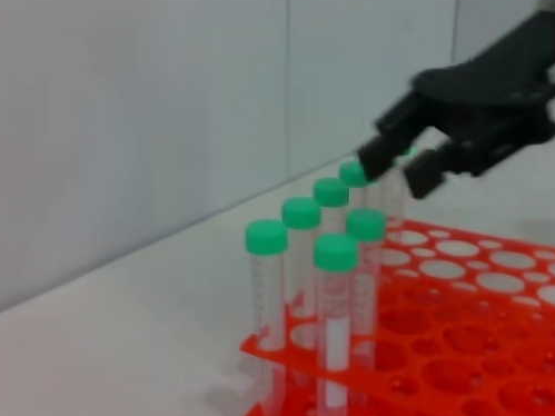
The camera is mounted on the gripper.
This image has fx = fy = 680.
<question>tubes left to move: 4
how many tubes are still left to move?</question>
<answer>4 tubes</answer>
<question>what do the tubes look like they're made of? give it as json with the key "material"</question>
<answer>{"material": "clear plastic"}</answer>
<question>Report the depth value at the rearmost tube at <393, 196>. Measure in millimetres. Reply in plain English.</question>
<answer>Relative to the camera, the rearmost tube at <393, 196> sits at a depth of 470 mm.</answer>
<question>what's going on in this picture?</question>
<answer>a dark gripper is hovering near a group of clear tubes with green caps standing in a red rack on a white surface.</answer>
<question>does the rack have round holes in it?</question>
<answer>yes, it does</answer>
